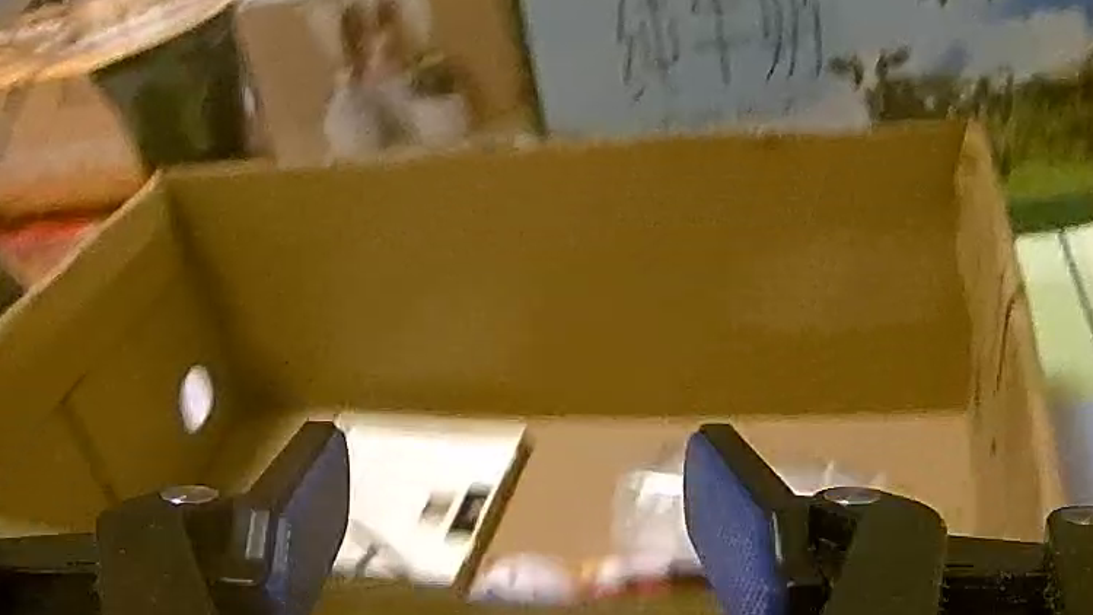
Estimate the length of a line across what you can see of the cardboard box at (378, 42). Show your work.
Real span: about 13.1 cm
Opposite edges: (245, 66), (516, 18)
Span in the image = sqrt((516 - 245)^2 + (66 - 18)^2) = 275 px
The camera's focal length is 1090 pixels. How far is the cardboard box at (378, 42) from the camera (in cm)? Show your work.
Distance = focal length * real span / span in the image = 1090 * 13.1 / 275 = 51.9 cm
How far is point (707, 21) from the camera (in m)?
0.466
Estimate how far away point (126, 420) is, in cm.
41.0
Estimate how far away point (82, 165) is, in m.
0.510
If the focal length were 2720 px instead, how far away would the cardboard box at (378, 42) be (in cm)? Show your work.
Distance = focal length * real span / span in the image = 2720 * 13.1 / 275 = 129.6 cm
